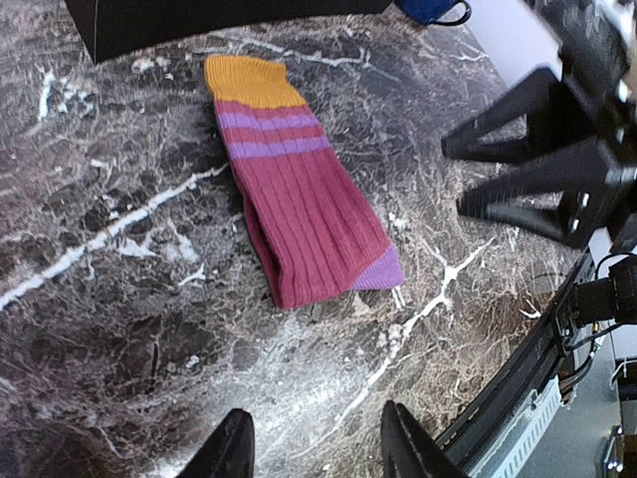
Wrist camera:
| depth reading for the surface at (x=580, y=117) | 13.0 cm |
| farther of the surface at (x=482, y=357) and the surface at (x=151, y=83) | the surface at (x=482, y=357) |
| the surface at (x=482, y=357)–the surface at (x=580, y=117) distance | 22.2 cm |
| the surface at (x=166, y=347) z-depth | 16.0 cm |
| depth order the surface at (x=97, y=453) vs the surface at (x=278, y=195) - farther | the surface at (x=278, y=195) |
